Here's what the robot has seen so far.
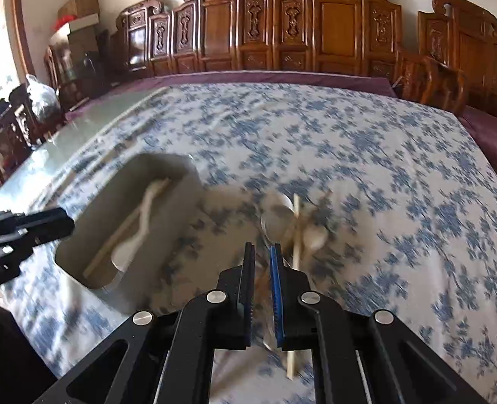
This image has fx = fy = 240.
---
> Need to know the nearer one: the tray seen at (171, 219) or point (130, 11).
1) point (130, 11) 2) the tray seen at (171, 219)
2)
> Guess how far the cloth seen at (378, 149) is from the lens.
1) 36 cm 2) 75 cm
1)
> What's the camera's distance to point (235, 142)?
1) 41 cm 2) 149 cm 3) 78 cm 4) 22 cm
1)
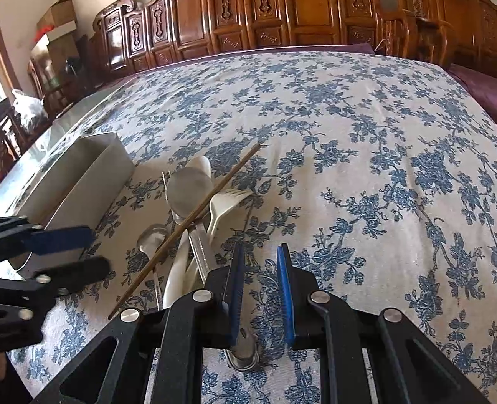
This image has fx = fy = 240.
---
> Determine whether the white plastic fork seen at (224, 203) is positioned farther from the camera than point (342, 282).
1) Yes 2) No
1)
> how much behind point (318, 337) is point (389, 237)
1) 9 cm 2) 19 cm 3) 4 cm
1)
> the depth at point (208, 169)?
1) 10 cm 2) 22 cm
2)
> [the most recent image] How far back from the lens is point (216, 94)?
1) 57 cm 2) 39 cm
2)
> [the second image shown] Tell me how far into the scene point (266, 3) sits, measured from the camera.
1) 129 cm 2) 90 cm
2)
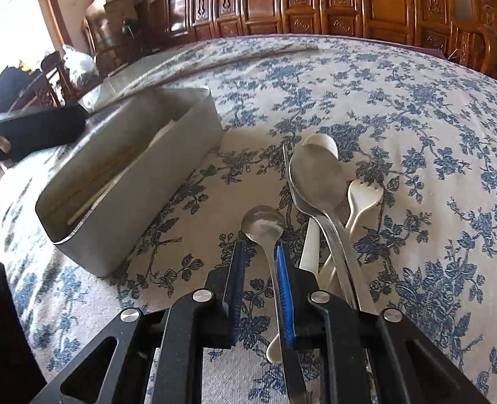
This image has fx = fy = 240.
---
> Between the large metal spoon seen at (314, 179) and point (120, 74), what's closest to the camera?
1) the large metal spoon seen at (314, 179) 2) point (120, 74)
1)
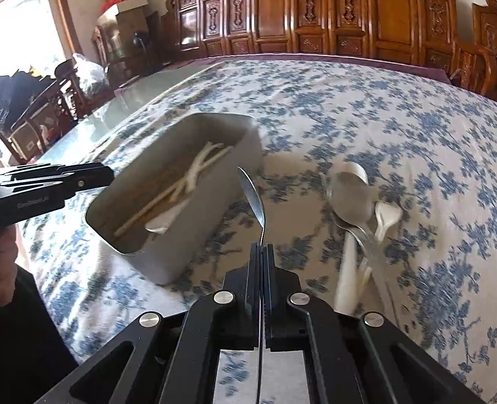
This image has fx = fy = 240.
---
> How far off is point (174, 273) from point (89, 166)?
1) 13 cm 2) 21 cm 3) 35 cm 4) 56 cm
1)
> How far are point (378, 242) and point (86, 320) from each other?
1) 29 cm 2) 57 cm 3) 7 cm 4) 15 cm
1)
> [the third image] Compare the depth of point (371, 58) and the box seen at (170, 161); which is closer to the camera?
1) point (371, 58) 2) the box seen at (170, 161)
2)
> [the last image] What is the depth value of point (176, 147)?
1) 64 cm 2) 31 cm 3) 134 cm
2)
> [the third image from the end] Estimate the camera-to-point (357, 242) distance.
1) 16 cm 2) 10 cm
1)
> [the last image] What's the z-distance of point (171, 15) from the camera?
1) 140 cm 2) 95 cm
1)
